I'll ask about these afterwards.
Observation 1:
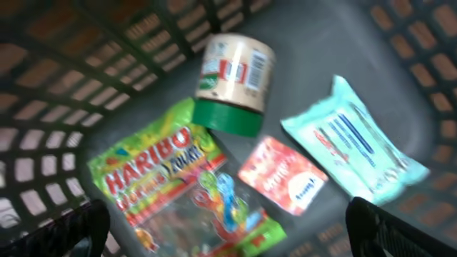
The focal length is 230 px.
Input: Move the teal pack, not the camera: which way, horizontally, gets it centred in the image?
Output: left
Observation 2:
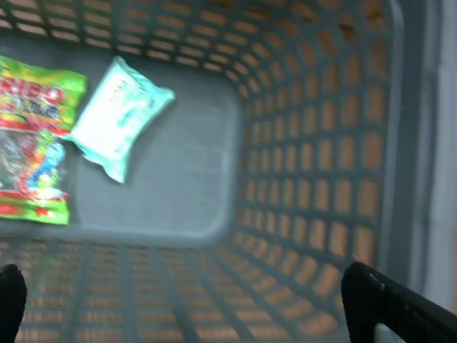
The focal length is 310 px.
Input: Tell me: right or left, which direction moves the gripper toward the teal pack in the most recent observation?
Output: left
